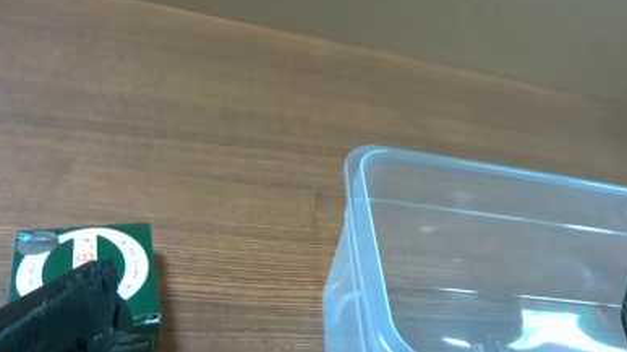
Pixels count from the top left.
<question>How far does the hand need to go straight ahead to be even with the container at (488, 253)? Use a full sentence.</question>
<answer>The fingertips would draw even with the container at (488, 253) after a forward move of 18.9 centimetres.</answer>
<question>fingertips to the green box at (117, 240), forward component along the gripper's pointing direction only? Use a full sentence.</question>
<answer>Ignoring sideways offset, the green box at (117, 240) is ahead of the fingertips along the gripper's axis by 13.8 centimetres.</answer>
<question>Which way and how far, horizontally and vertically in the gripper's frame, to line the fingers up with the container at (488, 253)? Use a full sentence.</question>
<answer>The sideways and vertical offset from the gripper's axis to the container at (488, 253) is 7.3 centimetres right and 16.4 centimetres down.</answer>
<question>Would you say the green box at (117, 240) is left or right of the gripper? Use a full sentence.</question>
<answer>Relative to the end effector, the green box at (117, 240) falls on the left.</answer>
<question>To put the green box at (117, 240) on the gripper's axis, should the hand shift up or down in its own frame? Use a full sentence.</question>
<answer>In gripper coordinates, pointing straight at the green box at (117, 240) requires the gripper to move down.</answer>
